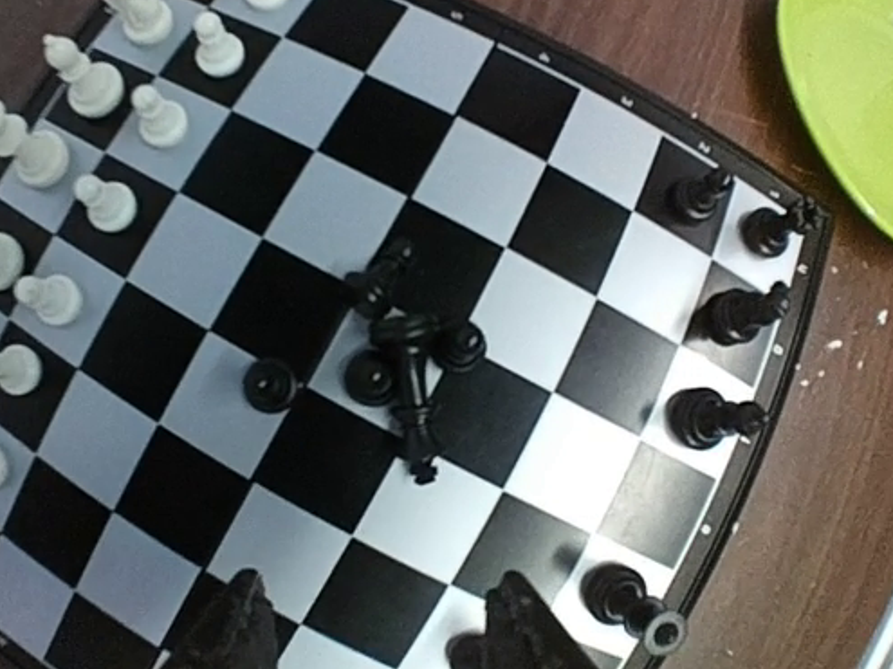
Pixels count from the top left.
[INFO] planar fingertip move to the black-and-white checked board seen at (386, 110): 0.1 inches right and 2.4 inches up.
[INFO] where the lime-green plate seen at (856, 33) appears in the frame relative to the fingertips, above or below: Above.
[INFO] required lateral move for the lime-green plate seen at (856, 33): Right.
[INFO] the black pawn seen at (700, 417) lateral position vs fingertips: 3.7 inches right.
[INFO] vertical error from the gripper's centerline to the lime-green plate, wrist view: 4.3 inches up.
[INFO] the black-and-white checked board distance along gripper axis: 5.1 inches.
